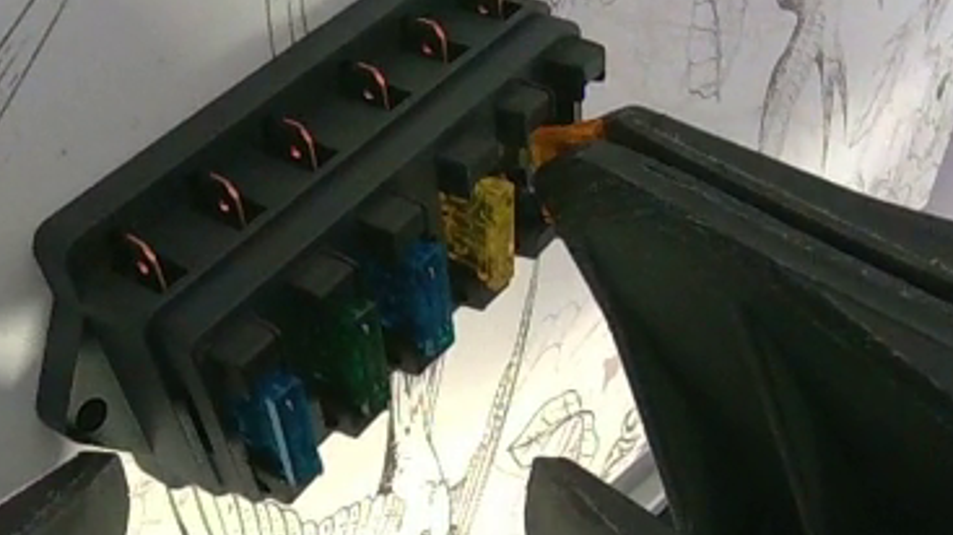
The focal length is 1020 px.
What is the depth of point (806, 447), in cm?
14.8
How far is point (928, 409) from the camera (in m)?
0.130
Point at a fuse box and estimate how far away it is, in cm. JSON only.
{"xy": [284, 255], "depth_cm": 13.4}
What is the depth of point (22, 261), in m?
0.136
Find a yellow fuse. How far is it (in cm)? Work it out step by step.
Location: (479, 224)
Edges: (447, 233), (512, 233)
Apparent size = 512 - 447 = 65 px
Real size ≈ 1.1 cm
Distance = focal length × real size / apparent size = 1020 × 1.1 / 65 = 17.3 cm
